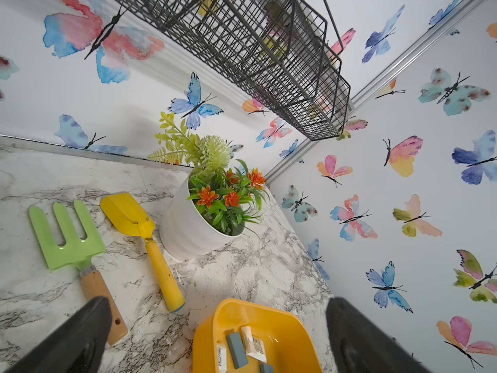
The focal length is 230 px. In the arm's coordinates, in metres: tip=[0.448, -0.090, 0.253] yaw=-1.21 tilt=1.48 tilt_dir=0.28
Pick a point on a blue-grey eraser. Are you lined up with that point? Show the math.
Blue-grey eraser: pixel (235, 344)
Spot straight below the gripper: below the image
Error right in the image ≈ 0.229 m
Error up in the image ≈ 0.114 m
Image right, in the arm's axes = (cos(yaw), sin(yaw)) = (cos(-1.21), sin(-1.21)) = (0.353, -0.936)
Image up, in the arm's axes = (-sin(yaw), cos(yaw)) = (0.936, 0.353)
Move = error right × image right + error up × image up = 0.229 × (0.353, -0.936) + 0.114 × (0.936, 0.353) = (0.188, -0.174) m
New position = tip + move = (0.448, -0.090) + (0.188, -0.174) = (0.636, -0.264) m
Length of the move = √(0.188² + (-0.174)²) = 0.256 m
Lined up (within 0.02 m)? 0.256 ≥ 0.02, so no
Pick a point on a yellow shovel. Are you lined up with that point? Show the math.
Yellow shovel: pixel (123, 209)
Spot straight below the gripper: below the image
Error right in the image ≈ -0.022 m
Error up in the image ≈ 0.225 m
Image right, in the arm's axes = (cos(yaw), sin(yaw)) = (cos(-1.21), sin(-1.21)) = (0.353, -0.936)
Image up, in the arm's axes = (-sin(yaw), cos(yaw)) = (0.936, 0.353)
Move = error right × image right + error up × image up = -0.022 × (0.353, -0.936) + 0.225 × (0.936, 0.353) = (0.203, 0.100) m
New position = tip + move = (0.448, -0.090) + (0.203, 0.100) = (0.651, 0.010) m
Length of the move = √(0.203² + 0.100²) = 0.226 m
Lined up (within 0.02 m)? 0.226 ≥ 0.02, so no
